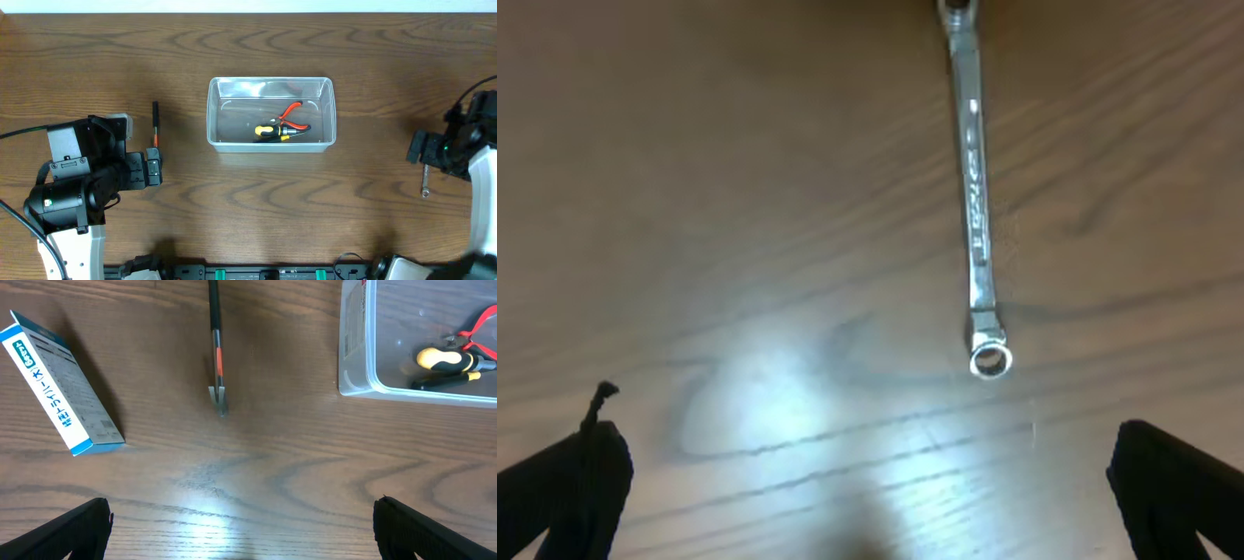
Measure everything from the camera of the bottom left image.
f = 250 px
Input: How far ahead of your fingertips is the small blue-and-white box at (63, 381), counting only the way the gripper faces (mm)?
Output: Approx. 165 millimeters.
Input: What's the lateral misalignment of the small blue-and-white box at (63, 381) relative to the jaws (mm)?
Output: Something like 183 millimeters to the left.
